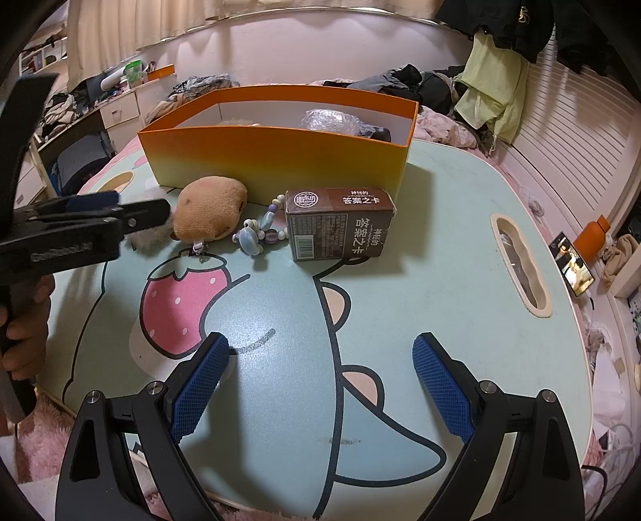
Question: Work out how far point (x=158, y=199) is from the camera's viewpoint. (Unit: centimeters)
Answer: 14.2 centimeters.

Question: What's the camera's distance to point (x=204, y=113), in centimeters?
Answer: 23.2 centimeters.

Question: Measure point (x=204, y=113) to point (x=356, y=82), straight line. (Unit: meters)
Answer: 1.044 meters.

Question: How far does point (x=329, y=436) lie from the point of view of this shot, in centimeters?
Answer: 9.1 centimeters.

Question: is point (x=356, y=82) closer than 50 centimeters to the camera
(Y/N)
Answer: N.

